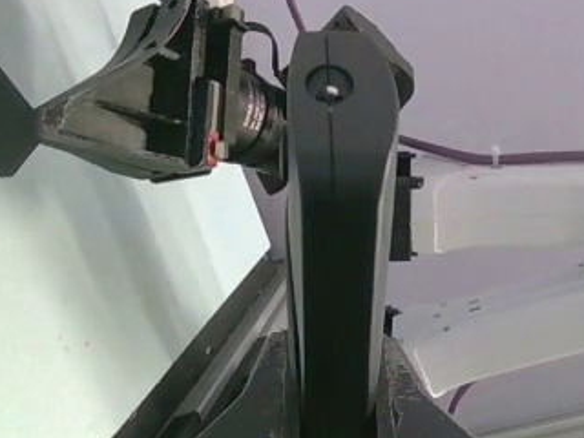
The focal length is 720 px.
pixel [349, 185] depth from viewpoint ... 8 centimeters
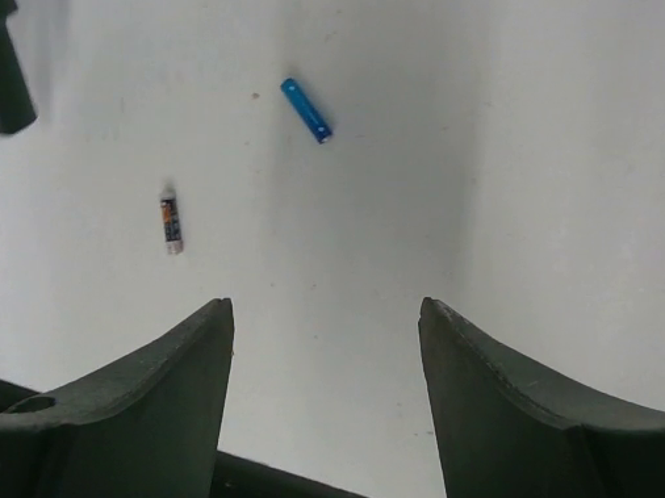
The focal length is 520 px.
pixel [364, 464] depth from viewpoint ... 33 centimeters
